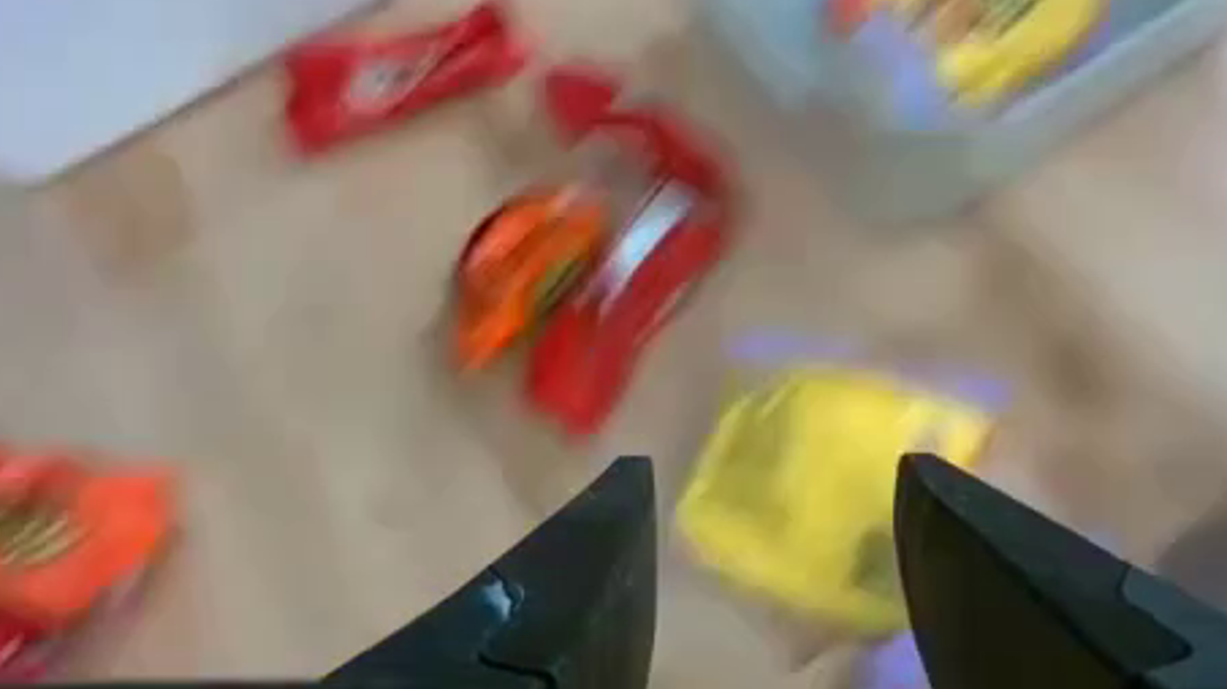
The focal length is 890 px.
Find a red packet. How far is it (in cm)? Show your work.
Pixel: (367, 82)
Edges: (285, 108), (508, 24)
Apparent span = √((508 − 285)² + (108 − 24)²) = 238 px
Actual span ≈ 8.3 cm
Depth = focal length × actual span / apparent span = 890 × 8.3 / 238 = 31.0 cm
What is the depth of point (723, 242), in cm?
28.5
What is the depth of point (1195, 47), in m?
0.30
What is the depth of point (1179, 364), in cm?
26.8
